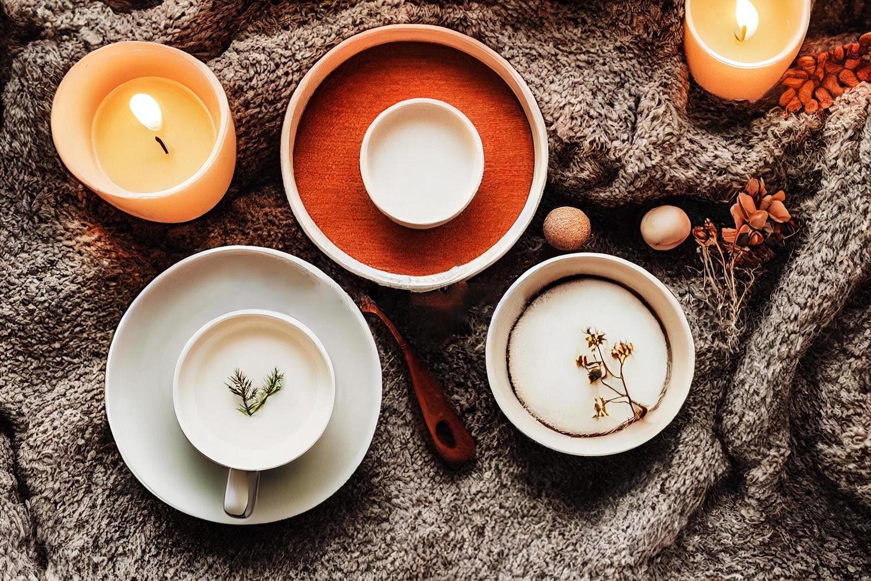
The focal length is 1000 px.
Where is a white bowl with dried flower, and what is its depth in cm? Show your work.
Location: (589, 354)
Edges: (491, 322), (688, 387)
Size in the image = √((688 - 491)² + (387 - 322)²) = 207 px
Real size ≈ 11.8 cm
Depth = focal length · real size / size in the image = 1000 · 11.8 / 207 = 57.0 cm
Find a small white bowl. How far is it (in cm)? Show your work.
Location: (653, 303)
Edges: (491, 321), (691, 380)
Size in the image = √((691 - 491)² + (380 - 321)²) = 209 px
Real size ≈ 11.8 cm
Depth = focal length · real size / size in the image = 1000 · 11.8 / 209 = 56.5 cm
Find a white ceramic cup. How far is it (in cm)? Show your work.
Location: (277, 412)
Edges: (235, 517), (266, 311)
Size in the image = √((266 - 235)² + (517 - 311)²) = 208 px
Real size ≈ 11.0 cm
Depth = focal length · real size / size in the image = 1000 · 11.0 / 208 = 52.9 cm
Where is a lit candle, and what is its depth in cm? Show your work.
Location: (146, 131)
Edges: (70, 70), (222, 193)
Size in the image = √((222 - 70)² + (193 - 70)²) = 196 px
Real size ≈ 10.7 cm
Depth = focal length · real size / size in the image = 1000 · 10.7 / 196 = 54.6 cm
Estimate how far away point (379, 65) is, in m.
0.57
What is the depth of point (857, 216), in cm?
55.2
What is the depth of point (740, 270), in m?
0.59
